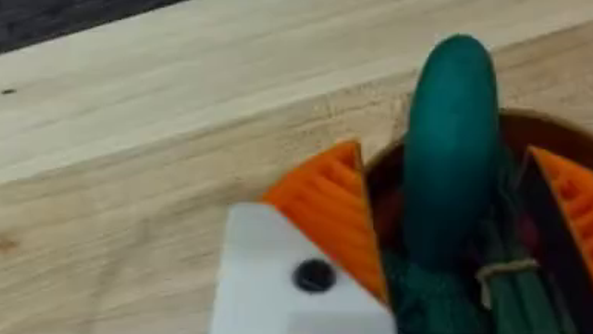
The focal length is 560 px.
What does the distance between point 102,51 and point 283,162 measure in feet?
0.471

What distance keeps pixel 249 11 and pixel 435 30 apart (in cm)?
11.8

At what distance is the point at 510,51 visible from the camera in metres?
0.326

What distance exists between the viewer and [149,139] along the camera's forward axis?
13.72 inches

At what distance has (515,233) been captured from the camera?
0.221 m

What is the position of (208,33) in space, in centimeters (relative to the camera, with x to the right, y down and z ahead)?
(-5.7, -8.6, 35.8)

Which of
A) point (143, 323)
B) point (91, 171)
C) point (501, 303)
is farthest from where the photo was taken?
point (91, 171)

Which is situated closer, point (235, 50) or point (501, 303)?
point (501, 303)

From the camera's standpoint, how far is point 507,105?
12.62 inches

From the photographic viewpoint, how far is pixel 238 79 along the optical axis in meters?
0.348

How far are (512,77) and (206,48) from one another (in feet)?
0.617

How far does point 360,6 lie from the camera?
13.61 inches

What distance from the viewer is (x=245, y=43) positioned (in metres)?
0.352

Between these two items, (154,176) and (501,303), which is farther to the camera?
(154,176)

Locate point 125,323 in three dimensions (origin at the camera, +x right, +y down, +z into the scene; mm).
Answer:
(-98, 90, 328)

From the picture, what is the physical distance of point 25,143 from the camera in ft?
1.183

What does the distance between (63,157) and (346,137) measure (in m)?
0.178

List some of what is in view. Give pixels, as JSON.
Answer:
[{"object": "dark green vegetable", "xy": [450, 105]}]
